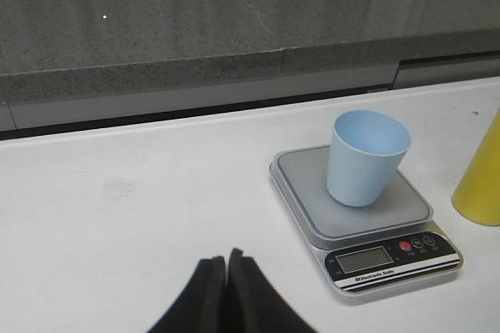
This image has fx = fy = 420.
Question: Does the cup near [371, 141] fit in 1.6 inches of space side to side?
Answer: no

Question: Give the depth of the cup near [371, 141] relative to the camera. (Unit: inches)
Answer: Its depth is about 18.0 inches.

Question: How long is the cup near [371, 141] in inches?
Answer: It's 3.9 inches long.

